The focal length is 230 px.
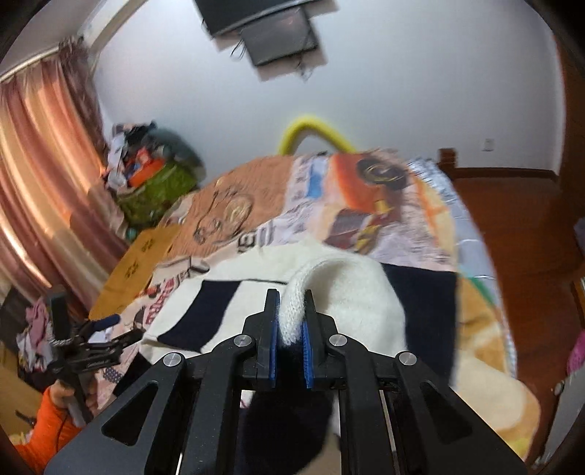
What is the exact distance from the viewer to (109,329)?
1.631 feet

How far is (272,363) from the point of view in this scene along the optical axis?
0.240ft

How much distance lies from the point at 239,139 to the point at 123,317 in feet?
4.47

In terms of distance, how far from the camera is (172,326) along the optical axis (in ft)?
1.15

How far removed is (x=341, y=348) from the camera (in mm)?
75

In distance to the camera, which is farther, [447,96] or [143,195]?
[143,195]

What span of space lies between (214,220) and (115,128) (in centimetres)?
176.4

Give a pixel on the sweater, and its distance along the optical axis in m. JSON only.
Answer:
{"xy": [344, 289], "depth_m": 0.163}

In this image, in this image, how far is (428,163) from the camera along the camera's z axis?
60.8 cm

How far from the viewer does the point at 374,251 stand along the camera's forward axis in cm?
31.0

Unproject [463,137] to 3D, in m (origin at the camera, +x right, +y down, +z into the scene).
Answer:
(1.159, -0.685, 1.010)

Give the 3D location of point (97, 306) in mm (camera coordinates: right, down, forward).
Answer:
(-765, 258, 657)

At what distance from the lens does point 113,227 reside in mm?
1492

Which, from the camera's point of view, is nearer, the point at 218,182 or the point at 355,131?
the point at 218,182

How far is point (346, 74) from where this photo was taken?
39.03 inches

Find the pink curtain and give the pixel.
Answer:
[40, 190]

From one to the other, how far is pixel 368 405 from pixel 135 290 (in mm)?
815

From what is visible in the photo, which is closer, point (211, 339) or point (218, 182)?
point (211, 339)

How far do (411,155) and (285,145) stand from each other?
83.7cm
